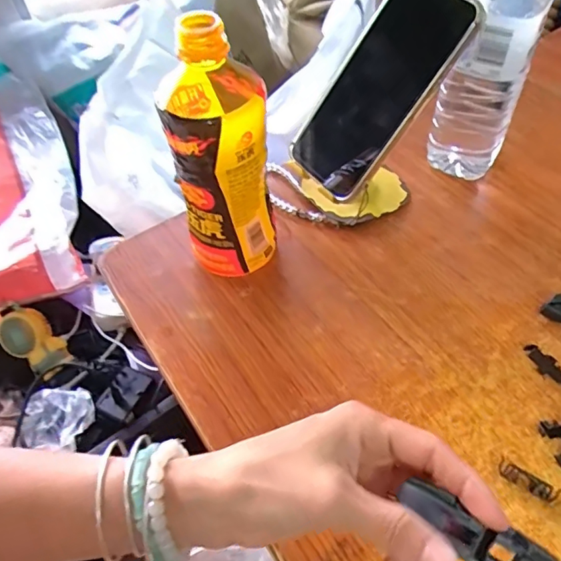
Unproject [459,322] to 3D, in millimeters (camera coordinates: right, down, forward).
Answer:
(135, 32, 384)

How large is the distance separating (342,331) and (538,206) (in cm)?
22.4

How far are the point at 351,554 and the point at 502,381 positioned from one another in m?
0.155

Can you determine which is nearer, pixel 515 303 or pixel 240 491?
pixel 240 491

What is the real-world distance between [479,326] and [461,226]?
0.104 m

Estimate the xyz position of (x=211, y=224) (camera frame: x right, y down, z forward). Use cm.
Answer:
(-5.1, -4.2, 38.2)

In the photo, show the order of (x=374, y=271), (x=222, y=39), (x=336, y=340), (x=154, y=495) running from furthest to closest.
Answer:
(x=374, y=271) > (x=336, y=340) > (x=222, y=39) > (x=154, y=495)

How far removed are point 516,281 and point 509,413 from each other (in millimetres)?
117

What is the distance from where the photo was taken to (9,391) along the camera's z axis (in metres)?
0.732

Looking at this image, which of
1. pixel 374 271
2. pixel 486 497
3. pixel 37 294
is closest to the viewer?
pixel 486 497

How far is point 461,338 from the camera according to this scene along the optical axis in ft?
1.235

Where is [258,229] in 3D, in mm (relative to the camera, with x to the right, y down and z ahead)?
(-17, -39, 395)

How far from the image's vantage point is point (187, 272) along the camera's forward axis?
42.8 centimetres

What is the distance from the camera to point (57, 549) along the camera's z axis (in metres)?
0.271

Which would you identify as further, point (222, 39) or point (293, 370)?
point (293, 370)

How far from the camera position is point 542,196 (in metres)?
0.464

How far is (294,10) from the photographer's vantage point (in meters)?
1.112

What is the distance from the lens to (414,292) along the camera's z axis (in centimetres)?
40.3

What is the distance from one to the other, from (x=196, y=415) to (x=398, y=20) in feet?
1.111

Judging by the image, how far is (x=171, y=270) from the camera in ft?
1.417

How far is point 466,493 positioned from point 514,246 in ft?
0.876

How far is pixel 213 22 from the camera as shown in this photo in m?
0.295

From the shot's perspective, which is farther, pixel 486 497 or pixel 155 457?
pixel 155 457
